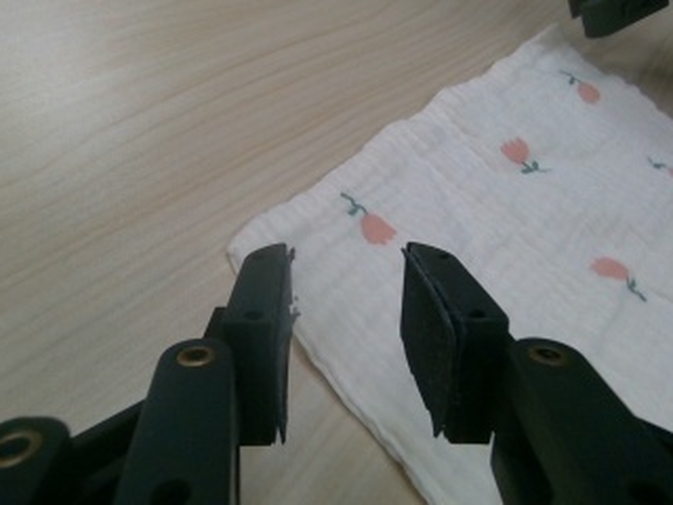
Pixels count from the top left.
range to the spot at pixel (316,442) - 14 cm
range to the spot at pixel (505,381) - 7 cm
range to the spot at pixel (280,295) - 8 cm
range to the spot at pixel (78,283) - 14 cm
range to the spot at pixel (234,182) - 18 cm
